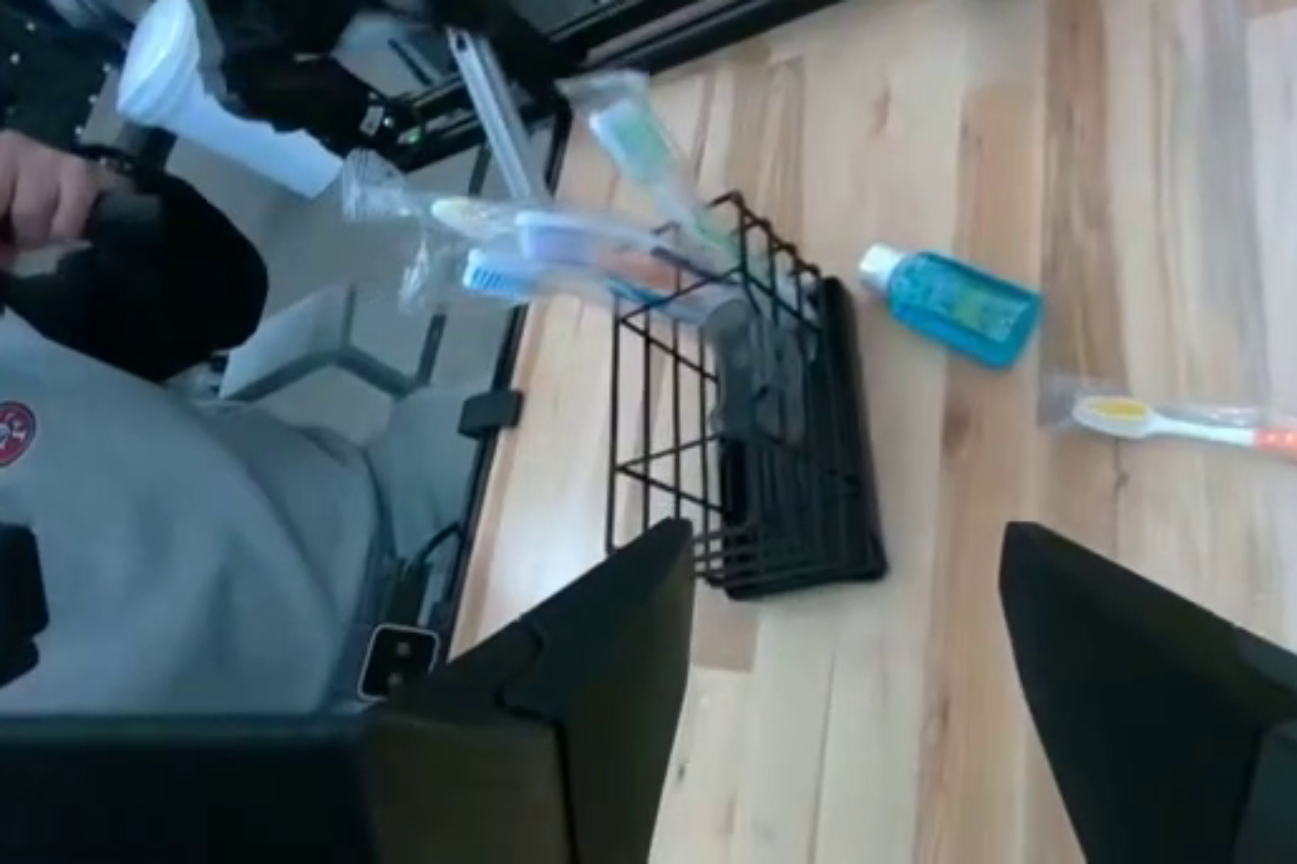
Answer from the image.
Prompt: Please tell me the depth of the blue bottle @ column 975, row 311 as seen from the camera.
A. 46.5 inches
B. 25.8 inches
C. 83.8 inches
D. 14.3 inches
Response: D. 14.3 inches

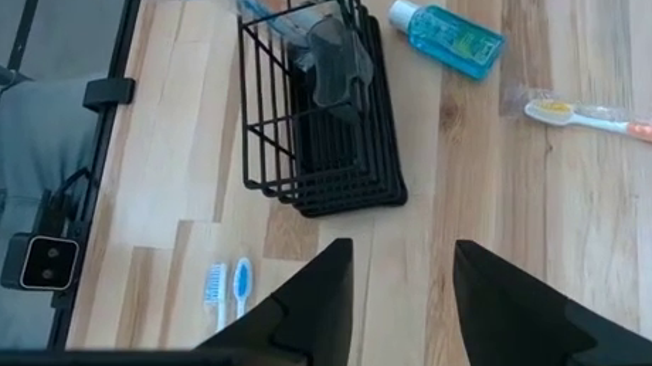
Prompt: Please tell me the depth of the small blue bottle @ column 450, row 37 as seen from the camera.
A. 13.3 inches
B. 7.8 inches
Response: A. 13.3 inches

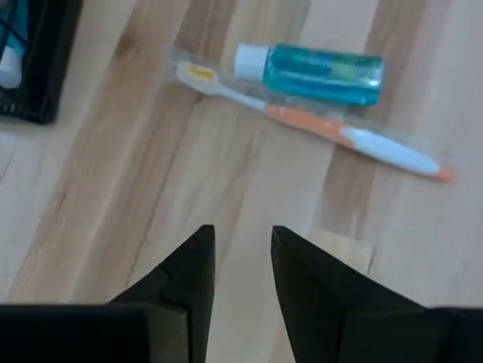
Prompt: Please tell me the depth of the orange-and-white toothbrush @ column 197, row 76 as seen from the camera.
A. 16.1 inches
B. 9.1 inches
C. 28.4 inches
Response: B. 9.1 inches

